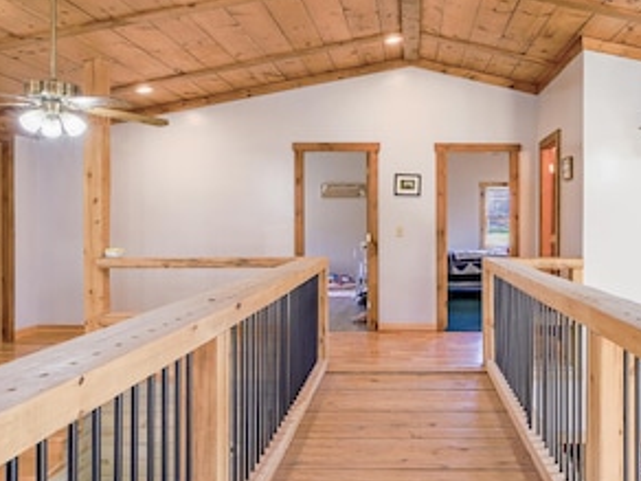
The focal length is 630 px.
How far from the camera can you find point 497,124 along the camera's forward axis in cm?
636

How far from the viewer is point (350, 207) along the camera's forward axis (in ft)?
38.1

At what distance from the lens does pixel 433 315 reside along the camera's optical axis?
6538 mm

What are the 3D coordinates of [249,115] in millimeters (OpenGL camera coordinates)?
(-711, 1330, -6759)

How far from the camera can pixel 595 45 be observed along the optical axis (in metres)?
4.48

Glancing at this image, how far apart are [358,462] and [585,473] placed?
1051mm

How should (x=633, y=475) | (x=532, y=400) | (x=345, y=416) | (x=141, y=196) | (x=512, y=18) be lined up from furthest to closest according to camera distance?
(x=141, y=196), (x=512, y=18), (x=345, y=416), (x=532, y=400), (x=633, y=475)

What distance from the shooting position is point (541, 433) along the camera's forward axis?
2.74 m

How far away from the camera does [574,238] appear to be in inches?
191

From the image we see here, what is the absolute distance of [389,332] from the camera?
6.39 metres

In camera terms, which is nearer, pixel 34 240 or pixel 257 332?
pixel 257 332

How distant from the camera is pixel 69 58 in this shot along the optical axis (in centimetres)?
506

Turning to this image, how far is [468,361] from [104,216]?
9.83 feet

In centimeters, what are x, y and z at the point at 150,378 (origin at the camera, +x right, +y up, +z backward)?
(-37, -31, -152)

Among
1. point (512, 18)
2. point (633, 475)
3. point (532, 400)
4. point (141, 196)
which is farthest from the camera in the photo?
point (141, 196)

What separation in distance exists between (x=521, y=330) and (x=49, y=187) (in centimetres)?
575

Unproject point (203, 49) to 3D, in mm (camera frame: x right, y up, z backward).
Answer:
(-913, 1547, -5191)

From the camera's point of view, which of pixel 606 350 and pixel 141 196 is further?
pixel 141 196

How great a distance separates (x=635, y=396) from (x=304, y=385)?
2.26m

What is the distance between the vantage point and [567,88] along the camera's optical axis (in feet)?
16.5

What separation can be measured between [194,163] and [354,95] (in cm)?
184

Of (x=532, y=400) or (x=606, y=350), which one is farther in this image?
(x=532, y=400)

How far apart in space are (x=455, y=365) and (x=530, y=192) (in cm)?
256
